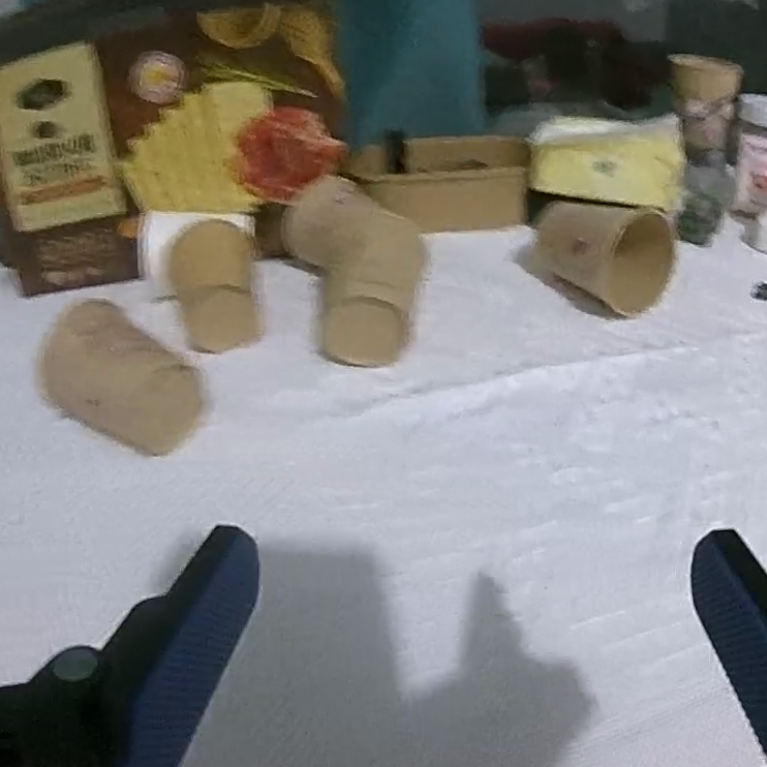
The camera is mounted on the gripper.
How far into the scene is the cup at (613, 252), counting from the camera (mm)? 426 mm
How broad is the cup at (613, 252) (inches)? 2.4 in
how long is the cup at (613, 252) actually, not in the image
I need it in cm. 9.6 cm
